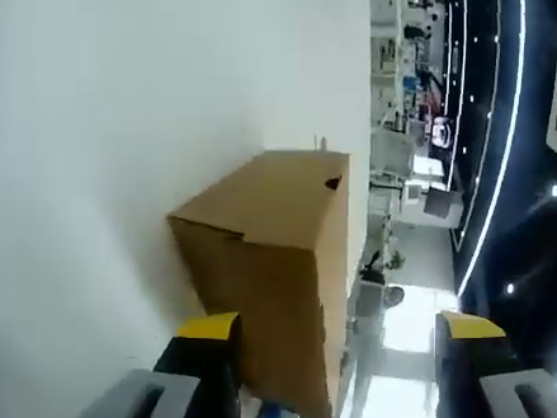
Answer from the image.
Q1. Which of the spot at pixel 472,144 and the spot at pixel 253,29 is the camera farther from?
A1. the spot at pixel 472,144

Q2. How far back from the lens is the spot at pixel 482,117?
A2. 4.10 m

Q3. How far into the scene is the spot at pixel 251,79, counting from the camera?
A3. 0.24 m

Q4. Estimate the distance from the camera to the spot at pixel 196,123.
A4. 0.19 m

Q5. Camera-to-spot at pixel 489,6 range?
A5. 2.84 m

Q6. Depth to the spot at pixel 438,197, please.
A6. 3.19 m

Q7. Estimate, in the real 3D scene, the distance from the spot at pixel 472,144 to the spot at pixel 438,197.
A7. 2.83 m

